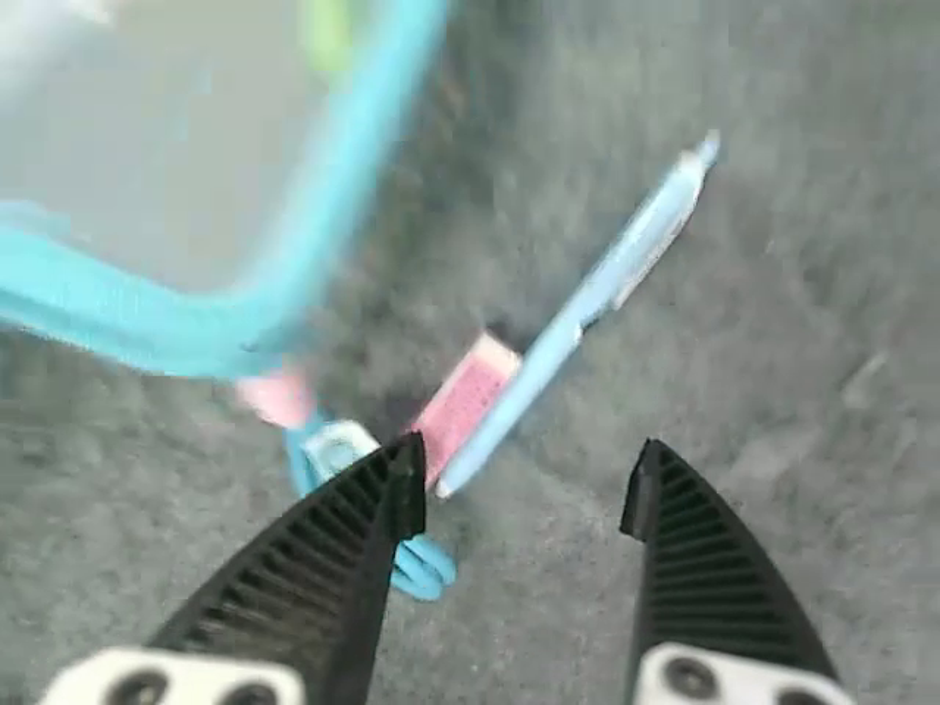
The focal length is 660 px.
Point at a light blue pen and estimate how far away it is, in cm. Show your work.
Pixel: (588, 287)
Edges: (442, 498), (720, 141)
Span in the image = √((720 - 442)² + (498 - 141)²) = 452 px
True span ≈ 14.7 cm
Distance from the camera = focal length × true span / span in the image = 660 × 14.7 / 452 = 21.5 cm
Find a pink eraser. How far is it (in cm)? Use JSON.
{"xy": [461, 395], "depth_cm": 20.6}
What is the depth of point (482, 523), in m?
0.230
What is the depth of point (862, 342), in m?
0.223
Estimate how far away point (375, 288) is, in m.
0.214
